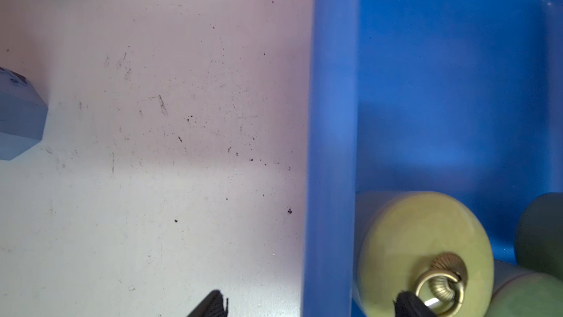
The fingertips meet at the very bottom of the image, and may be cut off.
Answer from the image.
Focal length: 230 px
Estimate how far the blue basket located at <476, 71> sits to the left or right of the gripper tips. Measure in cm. About 16.7 cm to the right.
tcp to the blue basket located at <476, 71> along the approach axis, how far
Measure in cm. Roughly 18.9 cm ahead of the tips.
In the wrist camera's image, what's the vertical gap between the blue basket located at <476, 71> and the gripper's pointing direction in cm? A correction of 6.8 cm up.
